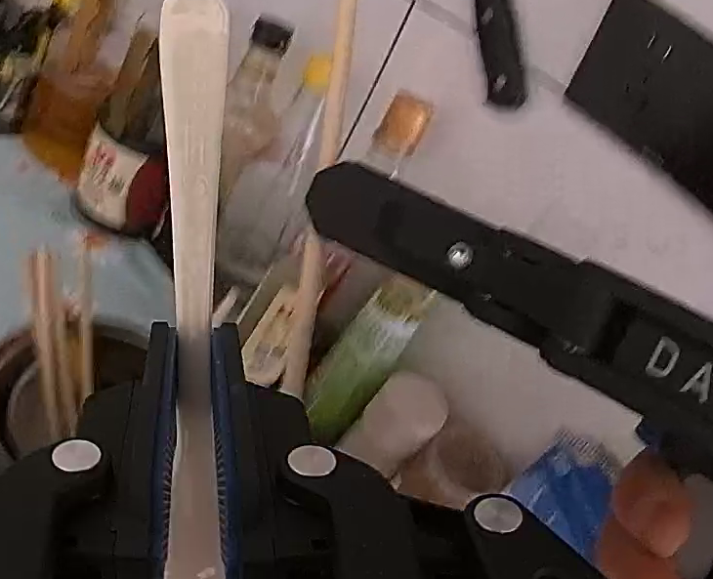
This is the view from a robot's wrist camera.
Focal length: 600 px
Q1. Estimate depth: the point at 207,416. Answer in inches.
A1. 4.9

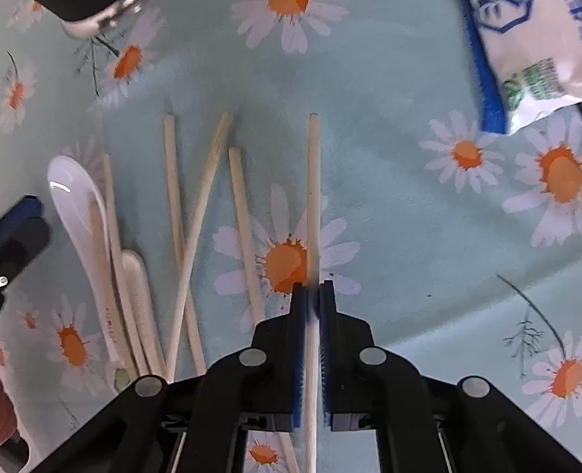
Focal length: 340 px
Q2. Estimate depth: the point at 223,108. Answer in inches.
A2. 5.8

